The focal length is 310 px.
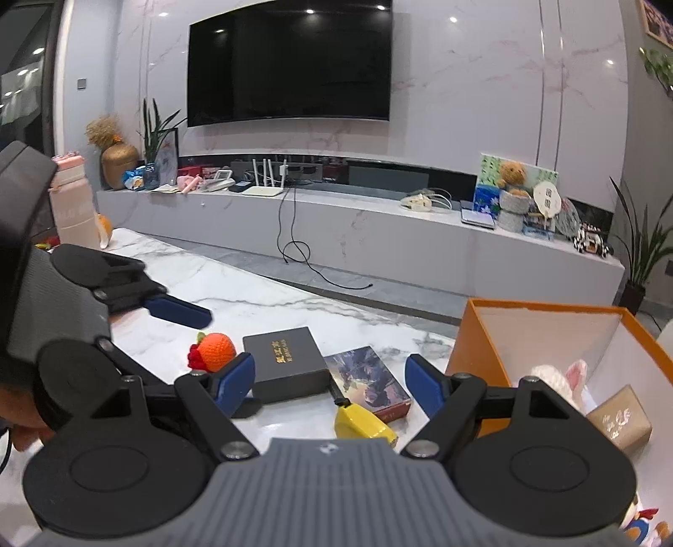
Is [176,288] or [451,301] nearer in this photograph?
[176,288]

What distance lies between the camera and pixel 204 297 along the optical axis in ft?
1.487

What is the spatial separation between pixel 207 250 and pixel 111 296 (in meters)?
1.594

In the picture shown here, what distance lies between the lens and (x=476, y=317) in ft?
0.714

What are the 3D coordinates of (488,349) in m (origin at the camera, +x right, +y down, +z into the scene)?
(0.105, 0.044, 0.190)

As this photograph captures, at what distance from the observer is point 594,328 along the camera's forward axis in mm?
243

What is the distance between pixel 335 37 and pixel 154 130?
1356 mm

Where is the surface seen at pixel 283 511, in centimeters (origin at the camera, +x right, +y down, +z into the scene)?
(-0.7, 3.5, 3.9)

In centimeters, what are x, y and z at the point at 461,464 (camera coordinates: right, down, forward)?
(2.4, 3.4, 4.9)

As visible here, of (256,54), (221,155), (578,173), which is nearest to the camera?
(578,173)

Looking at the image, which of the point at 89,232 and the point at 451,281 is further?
the point at 451,281

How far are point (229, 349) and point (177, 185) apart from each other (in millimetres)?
1721

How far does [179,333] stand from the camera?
1.218 ft

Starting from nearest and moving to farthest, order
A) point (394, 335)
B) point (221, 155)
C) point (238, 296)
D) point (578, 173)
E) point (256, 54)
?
point (394, 335)
point (238, 296)
point (578, 173)
point (256, 54)
point (221, 155)

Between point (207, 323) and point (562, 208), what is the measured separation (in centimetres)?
150.1

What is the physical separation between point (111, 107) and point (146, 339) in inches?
103.89

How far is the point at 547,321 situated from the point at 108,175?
2.576 m

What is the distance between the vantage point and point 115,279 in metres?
0.170

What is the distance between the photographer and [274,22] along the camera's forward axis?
1147mm

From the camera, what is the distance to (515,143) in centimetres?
114.2

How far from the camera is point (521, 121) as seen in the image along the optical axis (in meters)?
1.084

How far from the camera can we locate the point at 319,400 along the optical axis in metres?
0.293
